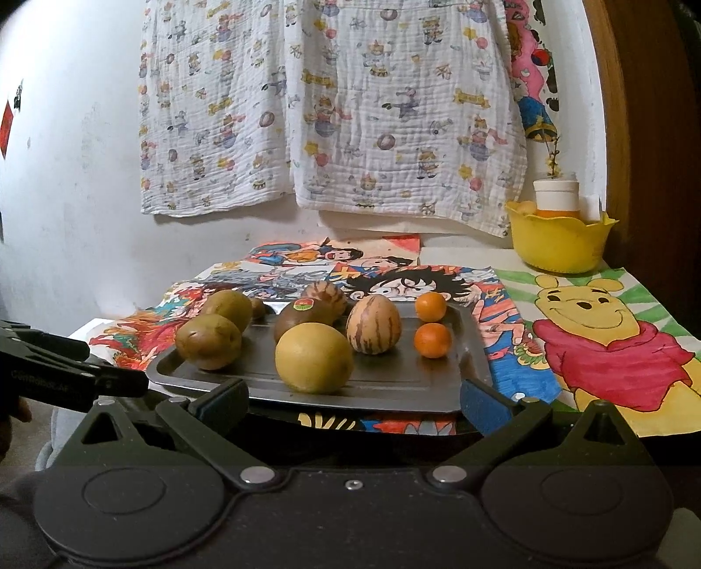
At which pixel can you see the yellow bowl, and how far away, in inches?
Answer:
[559, 241], 16.8in
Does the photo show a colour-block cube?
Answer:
Nope
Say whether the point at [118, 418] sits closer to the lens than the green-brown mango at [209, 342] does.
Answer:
Yep
